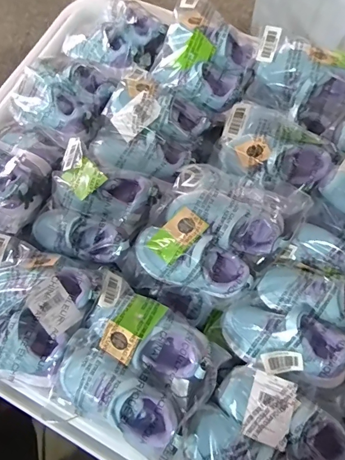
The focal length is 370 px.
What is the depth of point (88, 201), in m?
0.53
